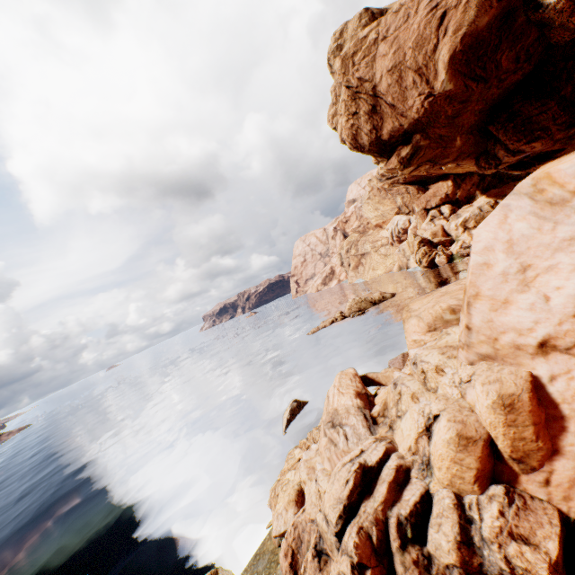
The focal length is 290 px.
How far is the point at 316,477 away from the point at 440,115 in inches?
1336

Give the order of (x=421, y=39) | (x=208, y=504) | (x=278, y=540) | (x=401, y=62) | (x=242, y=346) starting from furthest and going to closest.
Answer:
(x=242, y=346) > (x=401, y=62) > (x=421, y=39) > (x=208, y=504) > (x=278, y=540)

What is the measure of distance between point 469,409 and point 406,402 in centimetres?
222

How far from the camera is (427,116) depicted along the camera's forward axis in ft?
97.6

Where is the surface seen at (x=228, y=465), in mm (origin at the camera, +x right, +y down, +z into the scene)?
(-4503, 13647, 22000)

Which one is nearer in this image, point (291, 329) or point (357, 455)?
point (357, 455)

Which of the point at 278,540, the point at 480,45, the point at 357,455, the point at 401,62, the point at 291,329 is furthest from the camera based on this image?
the point at 291,329

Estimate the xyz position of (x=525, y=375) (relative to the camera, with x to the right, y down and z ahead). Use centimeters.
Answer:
(551, 205, 666)

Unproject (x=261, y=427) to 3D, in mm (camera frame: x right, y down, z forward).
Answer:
(-2286, 12475, 25672)

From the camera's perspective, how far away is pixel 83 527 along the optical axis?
74.5 ft

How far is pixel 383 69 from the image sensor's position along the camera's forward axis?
98.8 ft

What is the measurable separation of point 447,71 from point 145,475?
1813 inches

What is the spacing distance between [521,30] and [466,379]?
108 feet

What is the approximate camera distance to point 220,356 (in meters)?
73.1

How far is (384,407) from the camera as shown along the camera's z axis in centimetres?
1116

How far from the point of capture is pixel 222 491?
19234 mm

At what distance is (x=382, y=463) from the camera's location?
876 centimetres

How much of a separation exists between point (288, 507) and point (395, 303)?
3902 centimetres

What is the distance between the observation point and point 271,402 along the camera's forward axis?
98.1ft

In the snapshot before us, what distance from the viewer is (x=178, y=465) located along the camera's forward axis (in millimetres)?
25672

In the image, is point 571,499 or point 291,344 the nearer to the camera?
point 571,499

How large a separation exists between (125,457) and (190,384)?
22.3 m

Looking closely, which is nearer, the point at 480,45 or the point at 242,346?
the point at 480,45
